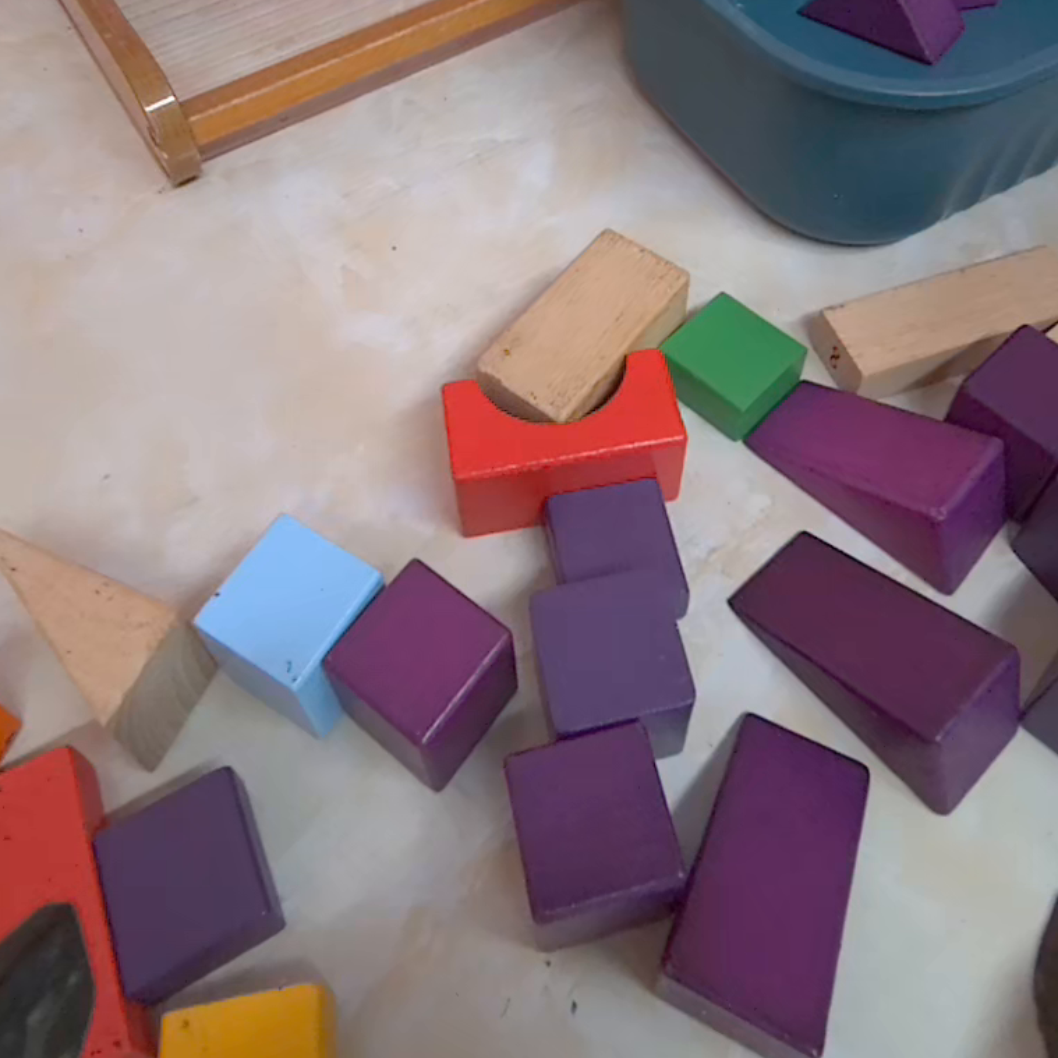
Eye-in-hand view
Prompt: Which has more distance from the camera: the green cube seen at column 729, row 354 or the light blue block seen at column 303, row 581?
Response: The green cube.

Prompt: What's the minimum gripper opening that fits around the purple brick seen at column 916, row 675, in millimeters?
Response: 32 mm.

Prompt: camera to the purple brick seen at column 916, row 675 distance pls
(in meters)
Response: 0.200 m.

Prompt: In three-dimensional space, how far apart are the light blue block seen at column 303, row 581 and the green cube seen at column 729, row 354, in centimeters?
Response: 12.5 cm.

